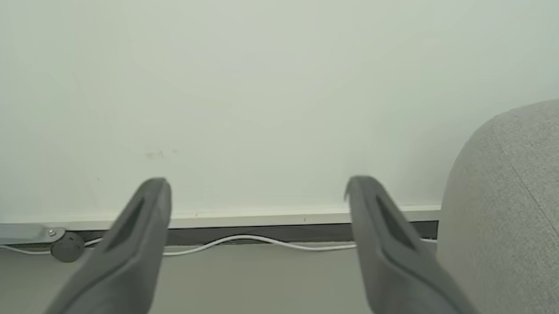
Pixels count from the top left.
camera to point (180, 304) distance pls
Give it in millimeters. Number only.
699
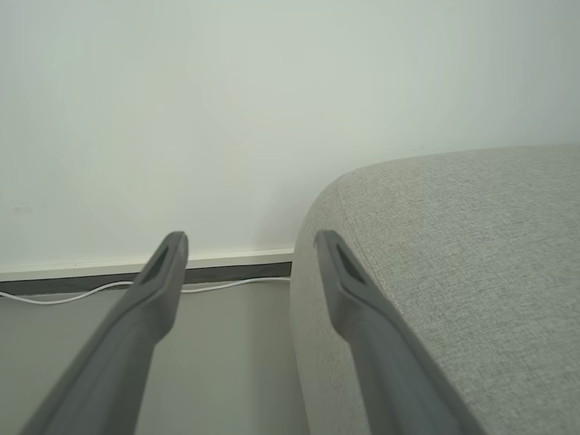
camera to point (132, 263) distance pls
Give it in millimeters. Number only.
557
